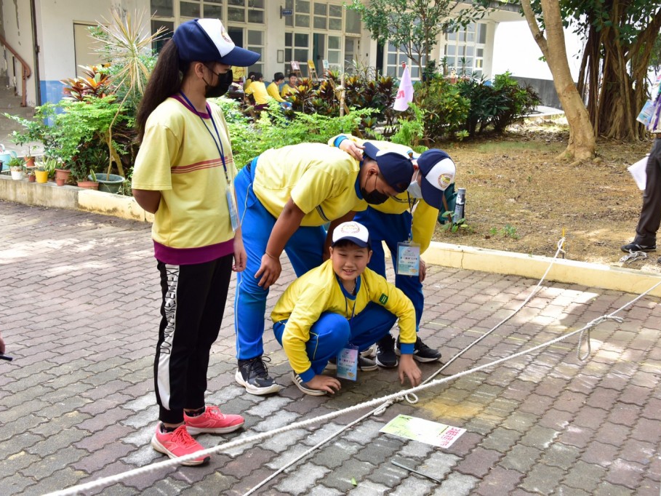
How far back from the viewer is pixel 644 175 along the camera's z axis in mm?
6143

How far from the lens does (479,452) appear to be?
3.38 m

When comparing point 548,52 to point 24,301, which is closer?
point 24,301

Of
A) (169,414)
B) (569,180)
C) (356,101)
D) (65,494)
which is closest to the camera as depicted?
(65,494)

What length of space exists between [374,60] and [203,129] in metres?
19.4

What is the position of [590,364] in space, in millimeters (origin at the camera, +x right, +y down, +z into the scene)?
(1675, 751, 4376)

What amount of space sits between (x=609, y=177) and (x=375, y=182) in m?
7.09

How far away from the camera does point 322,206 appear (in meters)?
3.74

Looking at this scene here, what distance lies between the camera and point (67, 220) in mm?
8295

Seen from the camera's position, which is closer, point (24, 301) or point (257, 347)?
point (257, 347)

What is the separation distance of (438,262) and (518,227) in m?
1.28

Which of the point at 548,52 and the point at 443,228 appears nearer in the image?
the point at 443,228

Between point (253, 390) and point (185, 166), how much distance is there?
1.52 metres

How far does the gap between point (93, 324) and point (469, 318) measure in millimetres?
2795

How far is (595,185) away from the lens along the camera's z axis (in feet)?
30.1

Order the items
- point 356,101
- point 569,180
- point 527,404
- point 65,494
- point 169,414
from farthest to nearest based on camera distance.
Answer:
point 356,101, point 569,180, point 527,404, point 169,414, point 65,494

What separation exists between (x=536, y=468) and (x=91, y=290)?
398 cm

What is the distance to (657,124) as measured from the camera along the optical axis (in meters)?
6.04

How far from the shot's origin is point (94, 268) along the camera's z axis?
6.40m

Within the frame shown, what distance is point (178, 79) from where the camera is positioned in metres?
2.98

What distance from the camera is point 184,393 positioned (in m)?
3.21

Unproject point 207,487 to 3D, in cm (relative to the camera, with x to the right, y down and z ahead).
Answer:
(-55, 107, 306)

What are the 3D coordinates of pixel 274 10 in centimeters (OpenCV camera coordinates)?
(-149, -633, 1830)
